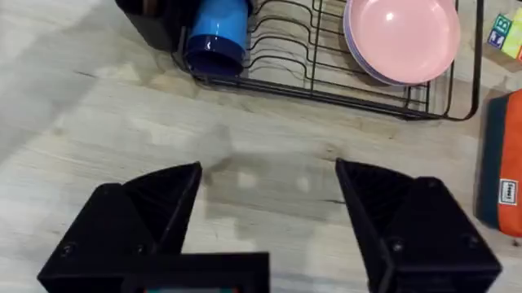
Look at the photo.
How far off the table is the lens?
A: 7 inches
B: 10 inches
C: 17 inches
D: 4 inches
C: 17 inches
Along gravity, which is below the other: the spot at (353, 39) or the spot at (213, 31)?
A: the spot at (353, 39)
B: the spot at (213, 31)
A: the spot at (353, 39)
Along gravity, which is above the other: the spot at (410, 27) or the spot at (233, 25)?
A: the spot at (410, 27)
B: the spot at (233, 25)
B: the spot at (233, 25)
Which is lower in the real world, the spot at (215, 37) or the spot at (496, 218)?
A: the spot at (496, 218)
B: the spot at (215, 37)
A: the spot at (496, 218)
